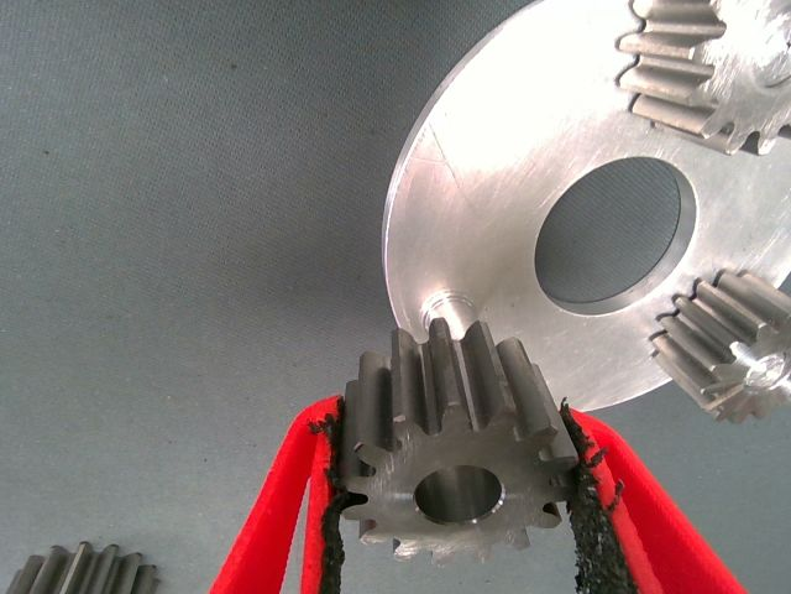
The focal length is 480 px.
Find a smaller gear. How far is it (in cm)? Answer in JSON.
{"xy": [452, 452], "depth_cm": 7.7}
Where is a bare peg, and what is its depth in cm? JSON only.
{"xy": [448, 306], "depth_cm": 14.4}
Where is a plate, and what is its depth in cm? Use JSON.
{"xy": [494, 185], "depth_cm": 13.0}
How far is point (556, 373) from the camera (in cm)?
17.0
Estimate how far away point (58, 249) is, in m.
0.13
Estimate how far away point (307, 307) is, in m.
0.15
